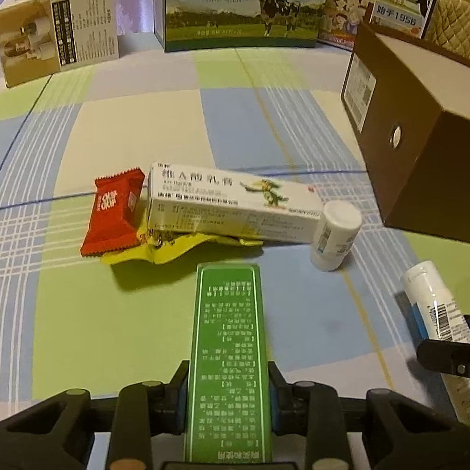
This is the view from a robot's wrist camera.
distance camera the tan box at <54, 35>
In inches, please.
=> ~13.7 in
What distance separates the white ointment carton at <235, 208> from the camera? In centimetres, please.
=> ~21.6 cm
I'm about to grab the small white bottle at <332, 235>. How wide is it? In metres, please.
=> ~0.027 m
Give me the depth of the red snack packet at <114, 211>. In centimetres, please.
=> ~22.9 cm
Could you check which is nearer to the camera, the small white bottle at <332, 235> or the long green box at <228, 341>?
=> The long green box
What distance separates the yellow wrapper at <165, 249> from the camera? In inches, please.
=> ~8.6 in
